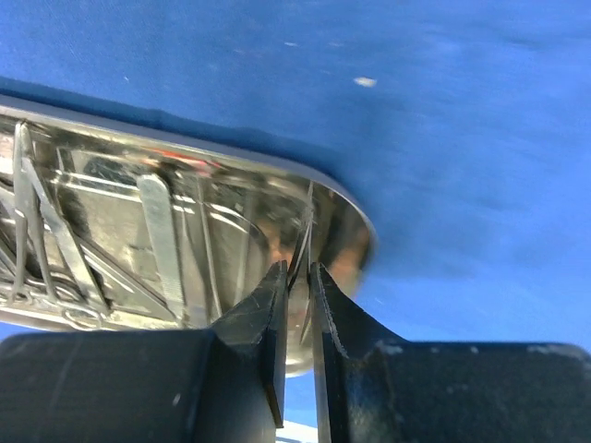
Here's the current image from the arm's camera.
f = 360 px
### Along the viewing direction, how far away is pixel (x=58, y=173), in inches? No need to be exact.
5 in.

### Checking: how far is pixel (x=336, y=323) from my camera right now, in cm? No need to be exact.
8 cm.

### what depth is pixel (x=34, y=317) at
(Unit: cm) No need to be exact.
22 cm.

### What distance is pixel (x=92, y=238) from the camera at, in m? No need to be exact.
0.16 m.

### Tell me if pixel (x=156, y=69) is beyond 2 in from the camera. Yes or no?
Yes.

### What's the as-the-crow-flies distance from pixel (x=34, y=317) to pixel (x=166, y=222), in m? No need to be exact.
0.15 m.

